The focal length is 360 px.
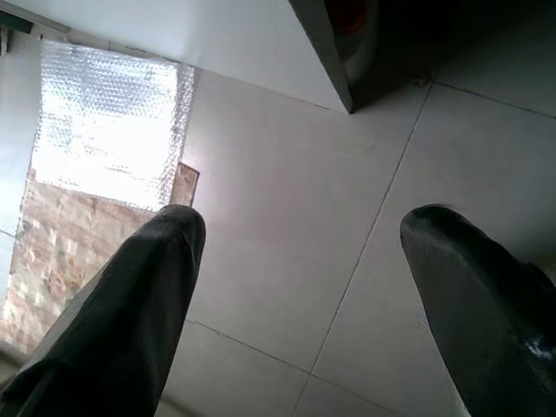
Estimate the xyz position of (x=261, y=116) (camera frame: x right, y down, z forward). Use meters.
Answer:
(-0.033, -0.161, 0.620)

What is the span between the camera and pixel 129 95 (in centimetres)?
66.5

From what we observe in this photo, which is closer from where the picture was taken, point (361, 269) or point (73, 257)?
point (361, 269)

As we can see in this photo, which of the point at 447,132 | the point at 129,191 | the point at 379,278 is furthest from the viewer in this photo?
the point at 129,191

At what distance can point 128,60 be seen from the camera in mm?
650

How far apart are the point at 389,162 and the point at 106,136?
0.54m

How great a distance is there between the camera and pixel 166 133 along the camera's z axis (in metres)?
0.67

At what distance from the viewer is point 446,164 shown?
565mm

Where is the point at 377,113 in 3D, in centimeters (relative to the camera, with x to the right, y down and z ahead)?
(15.8, -15.5, 57.6)

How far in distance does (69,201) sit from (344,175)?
1.947 ft

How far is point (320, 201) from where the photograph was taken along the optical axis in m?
0.63

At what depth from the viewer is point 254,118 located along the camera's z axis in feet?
2.05

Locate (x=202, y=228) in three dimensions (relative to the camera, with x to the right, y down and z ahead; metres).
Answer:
(-0.023, 0.006, 0.107)

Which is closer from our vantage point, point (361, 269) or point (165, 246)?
point (165, 246)

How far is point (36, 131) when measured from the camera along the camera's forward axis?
29.39 inches

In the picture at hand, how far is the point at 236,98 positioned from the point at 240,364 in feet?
1.76

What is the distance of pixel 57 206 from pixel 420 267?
0.87 m

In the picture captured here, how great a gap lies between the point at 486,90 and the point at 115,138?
25.96 inches

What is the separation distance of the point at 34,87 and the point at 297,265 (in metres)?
0.65

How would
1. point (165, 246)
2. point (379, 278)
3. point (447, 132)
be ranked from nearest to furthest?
point (165, 246), point (447, 132), point (379, 278)

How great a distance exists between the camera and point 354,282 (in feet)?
2.10

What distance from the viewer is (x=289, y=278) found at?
26.38 inches

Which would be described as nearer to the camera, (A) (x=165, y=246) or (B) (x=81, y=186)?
(A) (x=165, y=246)
